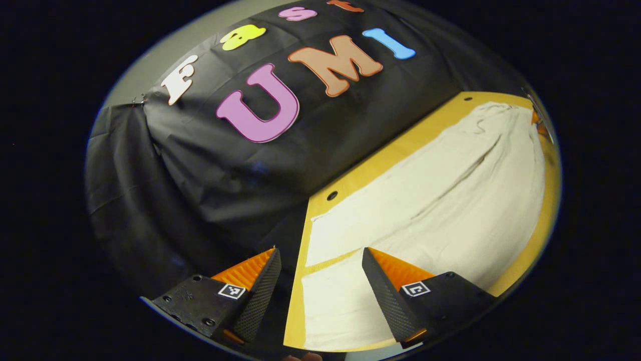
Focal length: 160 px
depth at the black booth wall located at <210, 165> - 54.9 centimetres
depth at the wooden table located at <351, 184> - 59.3 centimetres
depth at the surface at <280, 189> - 67.1 centimetres
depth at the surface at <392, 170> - 46.2 centimetres
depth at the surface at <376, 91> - 51.9 centimetres
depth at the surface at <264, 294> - 8.4 centimetres
